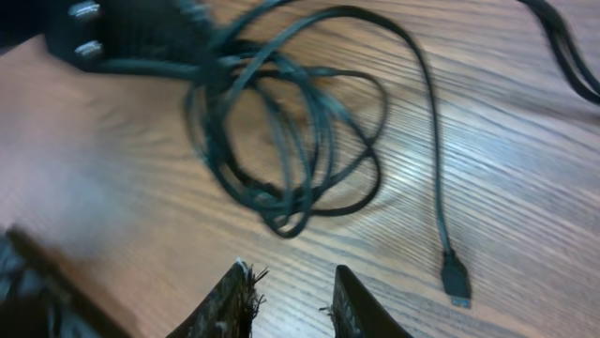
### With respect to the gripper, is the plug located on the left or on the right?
right

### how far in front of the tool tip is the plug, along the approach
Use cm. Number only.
9.3

